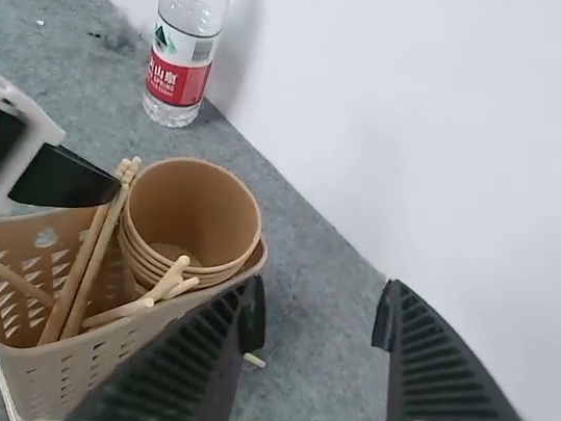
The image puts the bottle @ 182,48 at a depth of 17.8 inches.
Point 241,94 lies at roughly 21.7 inches from the camera.
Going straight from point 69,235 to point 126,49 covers 15.7 inches.
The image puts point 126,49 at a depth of 23.3 inches.
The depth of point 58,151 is 8.0 inches.
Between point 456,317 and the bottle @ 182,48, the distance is 15.3 inches.
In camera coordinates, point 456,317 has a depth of 19.5 inches.
